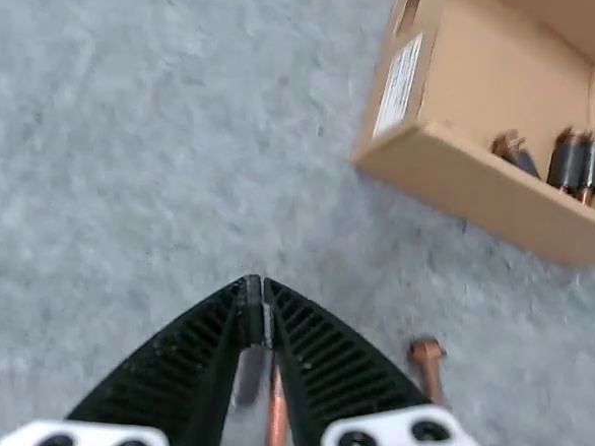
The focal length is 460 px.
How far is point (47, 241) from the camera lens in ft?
0.65

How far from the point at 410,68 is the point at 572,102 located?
0.17 meters

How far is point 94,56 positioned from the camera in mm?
216

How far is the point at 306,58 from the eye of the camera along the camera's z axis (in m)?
0.25

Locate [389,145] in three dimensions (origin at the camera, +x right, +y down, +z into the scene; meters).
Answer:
(0.043, -0.036, 0.218)

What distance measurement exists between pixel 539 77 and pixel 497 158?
0.15 m

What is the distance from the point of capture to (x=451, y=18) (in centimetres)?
29.1

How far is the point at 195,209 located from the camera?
0.22 m

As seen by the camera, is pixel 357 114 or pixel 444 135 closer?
pixel 444 135

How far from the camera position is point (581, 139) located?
0.954 feet

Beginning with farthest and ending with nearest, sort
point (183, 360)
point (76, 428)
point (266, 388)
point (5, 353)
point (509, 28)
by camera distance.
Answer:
point (509, 28)
point (266, 388)
point (5, 353)
point (183, 360)
point (76, 428)

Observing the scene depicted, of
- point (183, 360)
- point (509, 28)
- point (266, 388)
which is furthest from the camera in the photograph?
point (509, 28)

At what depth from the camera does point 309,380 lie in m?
0.09

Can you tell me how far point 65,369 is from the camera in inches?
7.71

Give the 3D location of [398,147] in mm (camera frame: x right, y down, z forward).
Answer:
(47, -35, 217)

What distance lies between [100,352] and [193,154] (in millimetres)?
100

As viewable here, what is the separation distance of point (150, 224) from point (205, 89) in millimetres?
74

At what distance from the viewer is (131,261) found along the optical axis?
20.9 centimetres

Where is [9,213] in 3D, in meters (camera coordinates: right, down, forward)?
(-0.124, -0.004, 0.194)

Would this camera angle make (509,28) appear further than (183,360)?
Yes

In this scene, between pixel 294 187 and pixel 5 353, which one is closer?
pixel 5 353

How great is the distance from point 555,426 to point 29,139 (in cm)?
32.3
